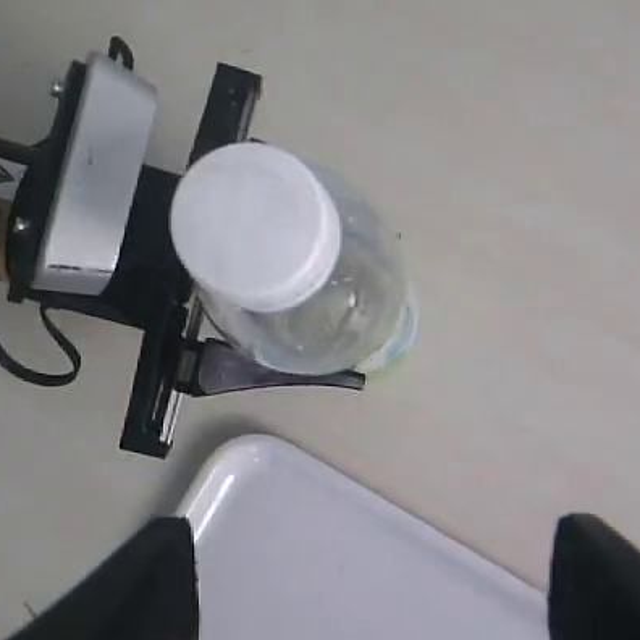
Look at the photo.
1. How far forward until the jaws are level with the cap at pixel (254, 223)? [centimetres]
8.0 cm
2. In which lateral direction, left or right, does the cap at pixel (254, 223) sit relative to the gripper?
Left
